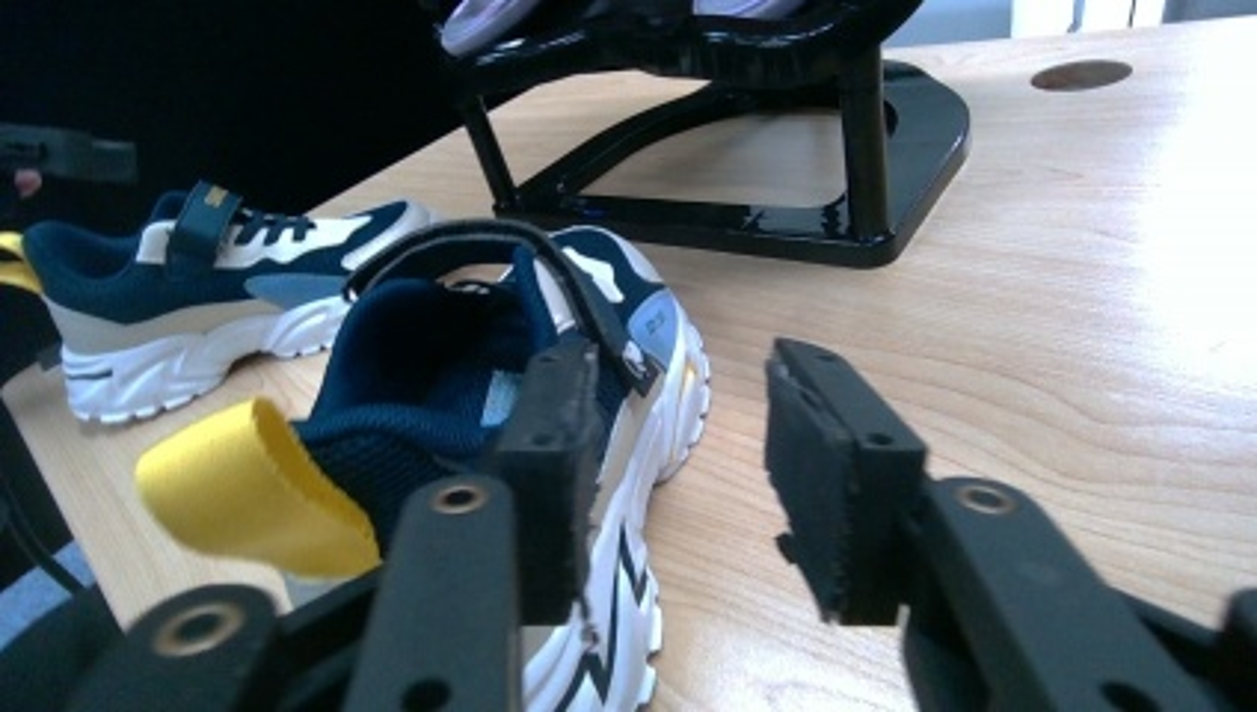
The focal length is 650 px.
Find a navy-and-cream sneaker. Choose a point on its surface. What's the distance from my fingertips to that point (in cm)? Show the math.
Where the fingertips would meet: pixel (678, 392), depth ≈ 11.2 cm
Navy-and-cream sneaker: pixel (191, 295), depth ≈ 33.3 cm
Ahead = object depth − fingertip depth = 33.3 − 11.2 = 22.1 cm
Right of the fingertips ≈ -23.6 cm
Down from the fingertips ≈ -3.7 cm
Total distance = √(ahead² + right² + down²) = √(22.1² + (-23.6)² + (-3.7)²) = 32.5 cm
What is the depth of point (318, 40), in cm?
114.2
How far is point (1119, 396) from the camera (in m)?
0.196
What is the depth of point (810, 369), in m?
0.089
